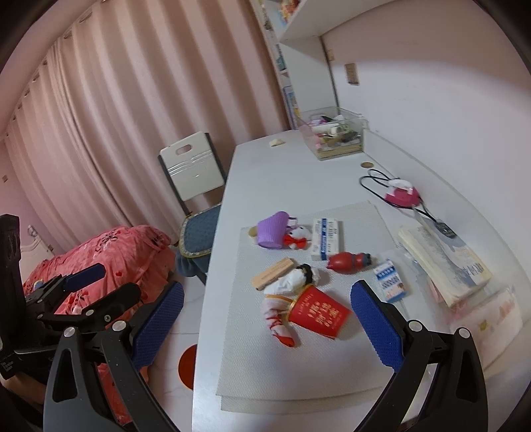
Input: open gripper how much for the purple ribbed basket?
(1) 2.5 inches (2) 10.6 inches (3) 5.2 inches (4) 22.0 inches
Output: 1
